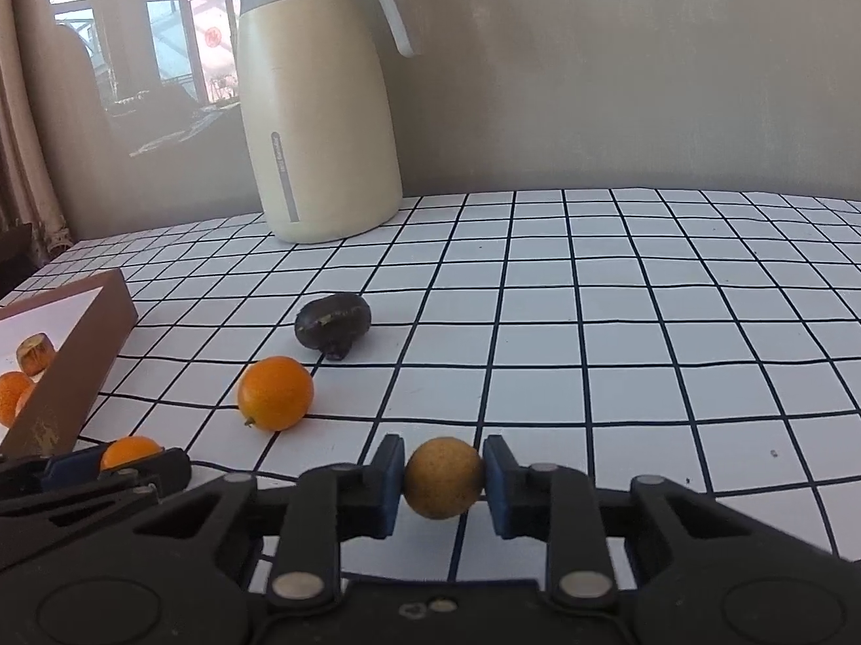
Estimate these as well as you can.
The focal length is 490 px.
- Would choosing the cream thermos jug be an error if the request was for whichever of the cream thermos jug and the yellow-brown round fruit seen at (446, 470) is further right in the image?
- yes
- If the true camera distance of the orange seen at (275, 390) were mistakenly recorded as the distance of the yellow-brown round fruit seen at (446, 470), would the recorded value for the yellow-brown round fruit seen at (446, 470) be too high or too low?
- too high
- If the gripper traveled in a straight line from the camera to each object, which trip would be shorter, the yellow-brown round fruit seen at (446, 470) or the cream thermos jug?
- the yellow-brown round fruit
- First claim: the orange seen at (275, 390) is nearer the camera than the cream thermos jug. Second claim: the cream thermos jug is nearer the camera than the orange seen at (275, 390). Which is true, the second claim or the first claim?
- the first claim
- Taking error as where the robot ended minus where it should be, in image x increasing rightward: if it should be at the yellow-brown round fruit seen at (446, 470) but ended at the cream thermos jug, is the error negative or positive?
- negative
